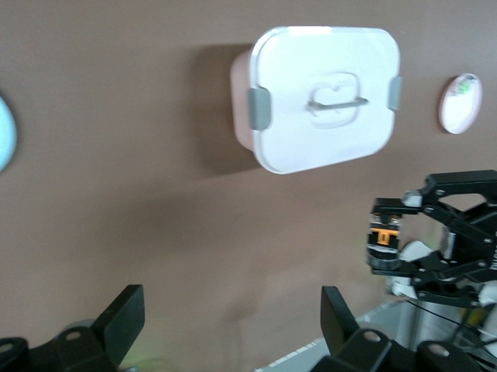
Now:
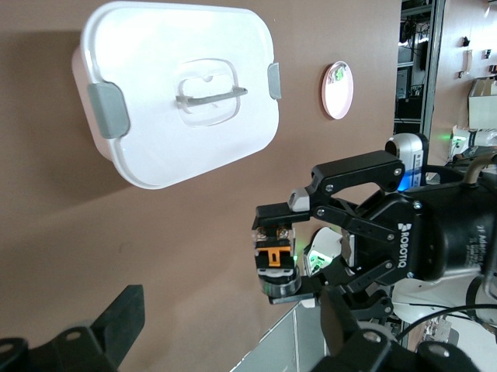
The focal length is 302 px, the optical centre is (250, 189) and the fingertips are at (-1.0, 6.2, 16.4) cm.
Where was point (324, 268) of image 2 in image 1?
[421, 258]
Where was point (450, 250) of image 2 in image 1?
out of view
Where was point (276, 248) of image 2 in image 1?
[387, 230]
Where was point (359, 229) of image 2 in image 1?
[459, 228]
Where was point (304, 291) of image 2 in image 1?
[401, 270]
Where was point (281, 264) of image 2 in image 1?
[388, 244]
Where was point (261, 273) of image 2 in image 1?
[370, 247]
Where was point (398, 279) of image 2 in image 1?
[489, 279]
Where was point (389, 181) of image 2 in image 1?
[494, 195]
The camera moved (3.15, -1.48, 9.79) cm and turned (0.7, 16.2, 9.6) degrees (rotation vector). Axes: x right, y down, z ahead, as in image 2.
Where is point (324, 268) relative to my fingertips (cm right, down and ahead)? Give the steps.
In image 1: (421, 258)
Lens distortion: small
With the camera's turn undone = (421, 258) rotated by (-0.7, -16.2, -9.6) degrees = (330, 234)
Shift in y = 234 - 268 = -34 px
Pixels from centre = 234 - 189 = 45 px
Depth = (focal length · move down - pixels from centre · move ahead) / shift = (302 · (-1.48) - 45 · 9.79) / (-34) = (-446.96 - 440.55) / (-34) = -887.51 / (-34) = 26.1 cm
Right of the camera = (x - centre x) · depth / focal length = (324 - 250) · 26.1 / 302 = 6.4 cm
Down from the camera = (y - centre y) · depth / focal length = (268 - 189) · 26.1 / 302 = 6.8 cm
From the fingertips = (right, down, depth) - fingertips = (6.4, 6.8, 26.1) - (-1.0, 6.2, 16.4) = (7.4, 0.6, 9.7) cm
Between the fingers? no
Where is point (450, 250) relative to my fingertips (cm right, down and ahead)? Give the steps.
In image 1: out of view, so can't triangulate
Depth by eye ≈ 20.3 cm
Right of the camera = (x - centre x) · depth / focal length = (450 - 250) · 20.3 / 302 = 13.4 cm
Down from the camera = (y - centre y) · depth / focal length = (250 - 189) · 20.3 / 302 = 4.1 cm
From the fingertips = (right, down, depth) - fingertips = (13.4, 4.1, 20.3) - (-1.0, 6.2, 16.4) = (14.4, -2.1, 3.9) cm
Between the fingers? no
